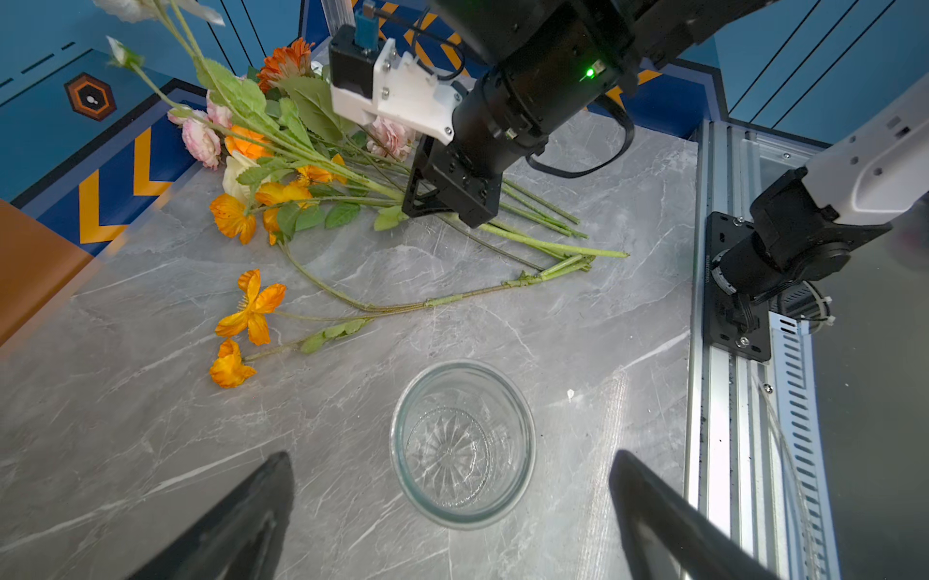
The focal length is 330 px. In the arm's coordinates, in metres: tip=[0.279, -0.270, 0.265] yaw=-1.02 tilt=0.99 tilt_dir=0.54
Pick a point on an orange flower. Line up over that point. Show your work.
Orange flower: at (252, 306)
Where the gripper would land: (446, 480)
Offset right in the image ≈ -0.191 m
Offset up in the image ≈ 0.141 m
Image right, in the arm's axes = (cos(yaw), sin(yaw)) = (cos(-1.02), sin(-1.02)) = (0.523, -0.852)
Image up, in the arm's axes = (-sin(yaw), cos(yaw)) = (0.852, 0.523)
Move = offset right × image right + offset up × image up = -0.191 × (0.523, -0.852) + 0.141 × (0.852, 0.523) = (0.020, 0.236) m
Goal = tip + move = (0.279, -0.270) + (0.020, 0.236) = (0.299, -0.034) m
Distance to move = √(0.020² + 0.236²) = 0.237 m
Lined up before the move (within 0.02 m)? 0.237 ≥ 0.02, so no
